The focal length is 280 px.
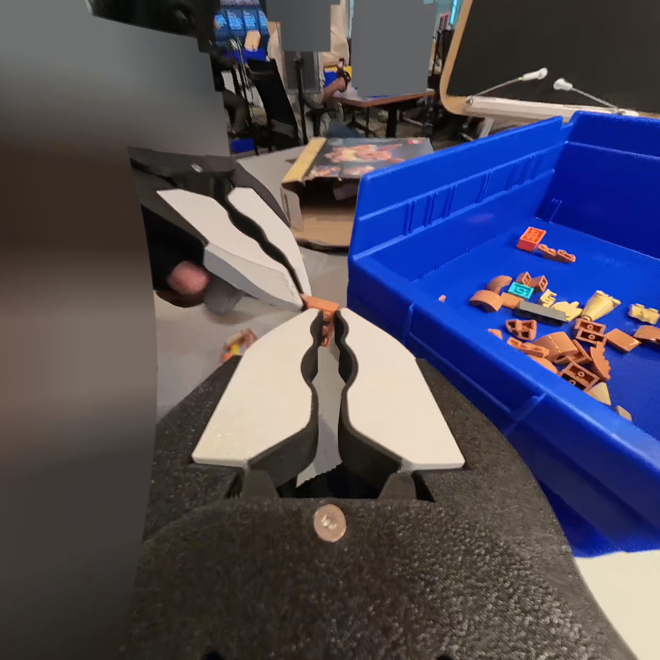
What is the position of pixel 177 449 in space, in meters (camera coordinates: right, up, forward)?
(-0.036, -0.028, 0.065)

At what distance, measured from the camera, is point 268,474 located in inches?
2.63

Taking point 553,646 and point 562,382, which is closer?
point 553,646

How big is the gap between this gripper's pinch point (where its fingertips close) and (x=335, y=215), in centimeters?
44.2

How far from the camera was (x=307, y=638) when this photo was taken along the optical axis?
0.125ft

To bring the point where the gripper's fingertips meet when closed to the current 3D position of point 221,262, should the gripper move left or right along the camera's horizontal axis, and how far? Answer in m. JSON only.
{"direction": "left", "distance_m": 0.055}

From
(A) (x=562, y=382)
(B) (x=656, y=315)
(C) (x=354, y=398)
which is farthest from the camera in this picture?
(B) (x=656, y=315)

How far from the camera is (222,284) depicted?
16.1 cm

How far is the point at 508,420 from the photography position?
14.5cm

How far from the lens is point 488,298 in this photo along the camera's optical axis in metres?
0.223

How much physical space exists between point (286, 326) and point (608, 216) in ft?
1.201

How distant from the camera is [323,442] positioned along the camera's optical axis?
23.8cm

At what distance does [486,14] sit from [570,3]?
10.6 centimetres

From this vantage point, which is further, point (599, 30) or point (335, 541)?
point (599, 30)

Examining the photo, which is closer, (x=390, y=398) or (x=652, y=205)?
(x=390, y=398)

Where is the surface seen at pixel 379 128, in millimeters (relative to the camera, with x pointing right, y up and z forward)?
(764, 3124, 4291)

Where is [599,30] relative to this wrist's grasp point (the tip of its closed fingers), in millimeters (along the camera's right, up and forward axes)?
(314, 340, 177)

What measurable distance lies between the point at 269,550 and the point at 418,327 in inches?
5.72

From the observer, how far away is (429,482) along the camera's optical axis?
6.1cm

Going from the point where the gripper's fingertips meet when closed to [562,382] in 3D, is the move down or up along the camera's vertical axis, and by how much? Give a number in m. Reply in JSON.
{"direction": "down", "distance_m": 0.032}

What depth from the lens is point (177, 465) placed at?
0.062 m

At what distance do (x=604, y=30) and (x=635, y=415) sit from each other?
17.58 inches

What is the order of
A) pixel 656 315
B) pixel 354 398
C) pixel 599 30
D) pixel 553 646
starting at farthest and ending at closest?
1. pixel 599 30
2. pixel 656 315
3. pixel 354 398
4. pixel 553 646

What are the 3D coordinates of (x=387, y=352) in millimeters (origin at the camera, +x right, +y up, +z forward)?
(21, -8, 99)

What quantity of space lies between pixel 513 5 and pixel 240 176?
19.05 inches

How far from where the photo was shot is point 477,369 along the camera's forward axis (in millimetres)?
147

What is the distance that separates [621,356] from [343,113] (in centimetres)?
323.2
